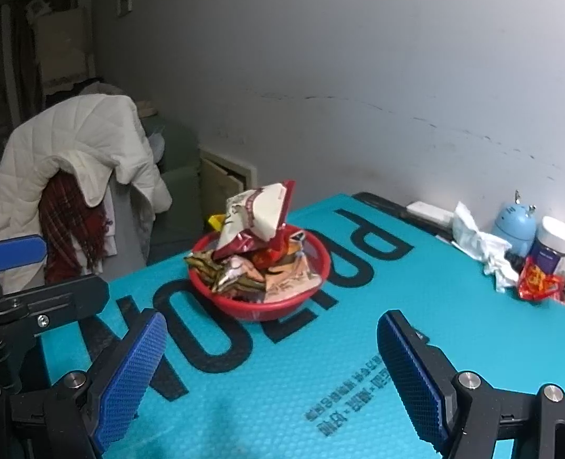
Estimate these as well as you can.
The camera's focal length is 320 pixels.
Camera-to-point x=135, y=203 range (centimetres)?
84.7 cm.
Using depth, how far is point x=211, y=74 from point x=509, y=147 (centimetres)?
101.6 cm.
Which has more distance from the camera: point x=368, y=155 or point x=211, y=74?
Point x=211, y=74.
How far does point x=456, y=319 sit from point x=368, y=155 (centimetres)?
45.0 cm.
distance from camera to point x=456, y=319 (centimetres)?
38.0 cm.
